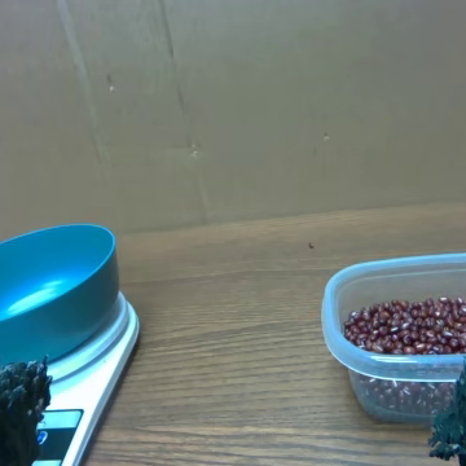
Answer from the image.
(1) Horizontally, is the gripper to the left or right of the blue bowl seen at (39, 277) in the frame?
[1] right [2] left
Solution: 1
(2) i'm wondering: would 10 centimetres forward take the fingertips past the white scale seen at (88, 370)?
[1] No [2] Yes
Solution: 1
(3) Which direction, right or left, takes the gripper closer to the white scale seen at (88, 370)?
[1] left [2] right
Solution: 1
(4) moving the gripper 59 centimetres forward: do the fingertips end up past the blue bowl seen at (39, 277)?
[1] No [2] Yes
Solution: 2
